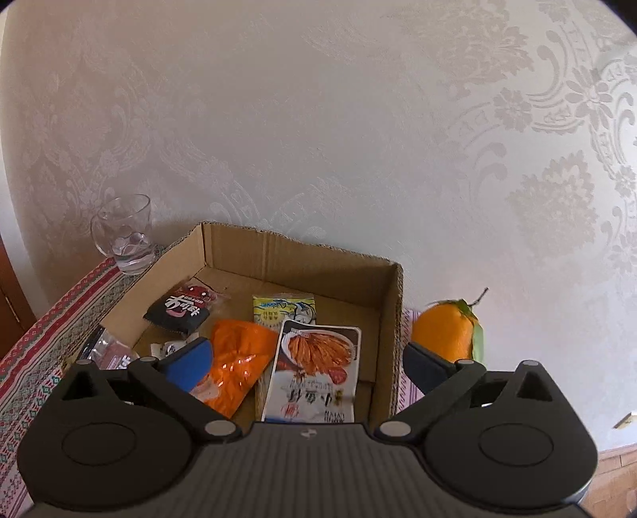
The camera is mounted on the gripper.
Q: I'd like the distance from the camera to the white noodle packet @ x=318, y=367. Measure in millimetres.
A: 251 millimetres
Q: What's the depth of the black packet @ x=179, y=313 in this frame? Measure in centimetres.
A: 28 centimetres
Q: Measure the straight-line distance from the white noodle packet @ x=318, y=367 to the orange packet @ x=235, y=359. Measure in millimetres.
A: 74 millimetres
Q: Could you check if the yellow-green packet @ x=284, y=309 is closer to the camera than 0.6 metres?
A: Yep
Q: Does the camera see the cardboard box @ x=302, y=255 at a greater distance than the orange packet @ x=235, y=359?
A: Yep
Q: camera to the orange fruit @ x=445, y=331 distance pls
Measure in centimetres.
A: 27 centimetres
